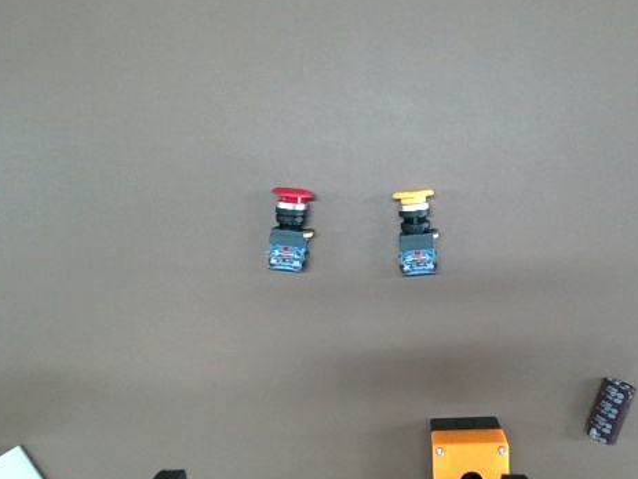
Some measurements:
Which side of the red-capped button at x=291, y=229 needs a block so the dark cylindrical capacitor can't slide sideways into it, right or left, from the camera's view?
right

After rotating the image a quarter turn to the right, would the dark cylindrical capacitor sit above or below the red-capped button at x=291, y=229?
below

